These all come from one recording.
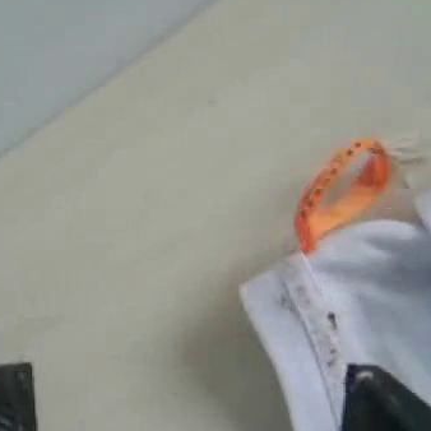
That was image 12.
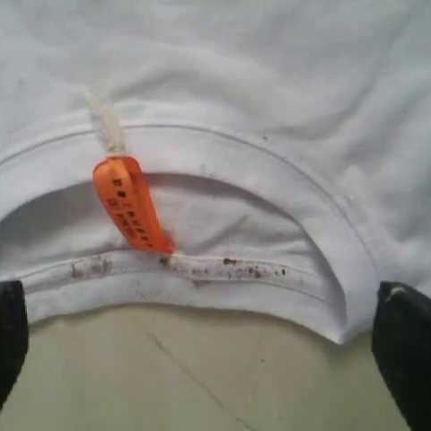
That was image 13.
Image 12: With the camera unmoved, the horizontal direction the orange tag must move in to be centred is left.
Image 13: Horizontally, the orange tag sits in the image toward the left.
